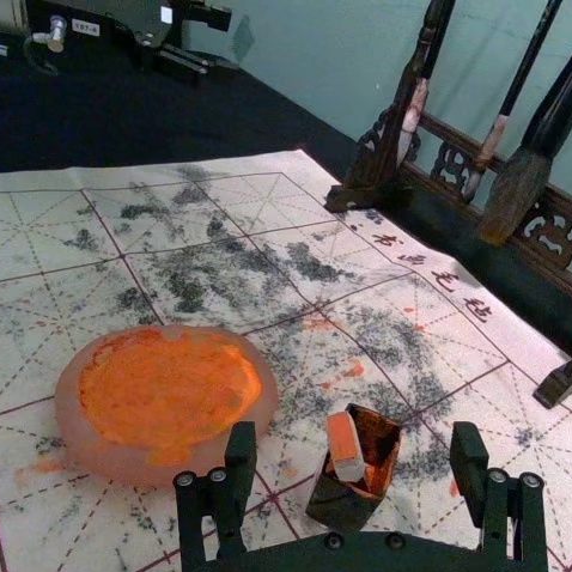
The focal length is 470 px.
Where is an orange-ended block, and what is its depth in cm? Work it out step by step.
Pixel: (347, 457)
Opposite edges: (337, 413), (352, 482)
Size in the image = sqrt((352 - 337)^2 + (482 - 413)^2) = 71 px
Physical size: about 2.6 cm
Distance = focal length * physical size / size in the image = 470 * 2.6 / 71 = 17.2 cm
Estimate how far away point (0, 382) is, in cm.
22.9
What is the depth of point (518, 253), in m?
0.348
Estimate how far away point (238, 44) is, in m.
0.787
